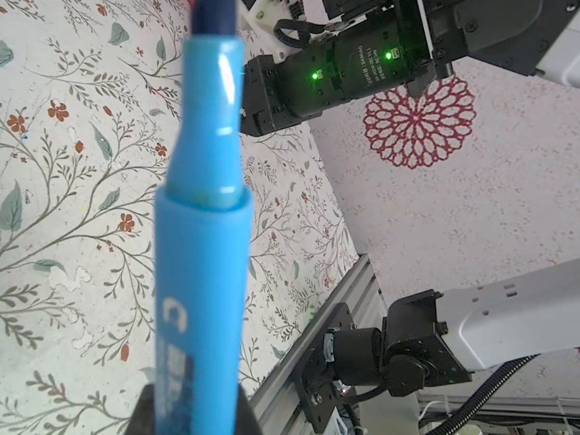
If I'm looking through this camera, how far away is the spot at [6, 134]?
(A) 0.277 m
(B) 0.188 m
(B) 0.188 m

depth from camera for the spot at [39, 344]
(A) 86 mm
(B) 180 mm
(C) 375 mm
(B) 180 mm

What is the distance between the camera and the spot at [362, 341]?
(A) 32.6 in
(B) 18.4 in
(B) 18.4 in

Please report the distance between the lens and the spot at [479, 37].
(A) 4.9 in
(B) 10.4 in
(B) 10.4 in

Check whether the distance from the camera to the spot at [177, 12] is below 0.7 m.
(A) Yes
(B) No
(A) Yes

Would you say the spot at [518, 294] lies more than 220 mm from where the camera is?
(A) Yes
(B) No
(A) Yes

